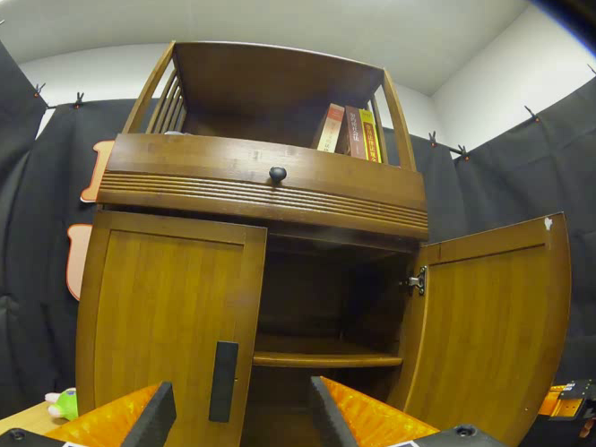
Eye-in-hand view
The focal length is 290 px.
Which one is closer up, point column 167, row 91 or the shoe cabinet at column 263, row 187? -> the shoe cabinet at column 263, row 187
The small green toy at column 61, row 402 and the shoe cabinet at column 263, row 187: distance (centimeters)? -> 77.7 cm
Along the viewing direction, how far away is point column 435, row 241 (centimeters)? -> 107.8 cm
Which is the far one, point column 224, row 218 or point column 66, row 270? -> point column 66, row 270
Tell which is farther away: point column 294, row 92 or the small green toy at column 61, row 402. -> point column 294, row 92
